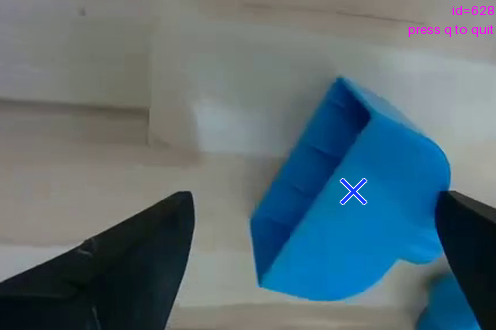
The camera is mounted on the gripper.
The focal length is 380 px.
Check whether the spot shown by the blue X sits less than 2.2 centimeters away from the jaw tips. Yes
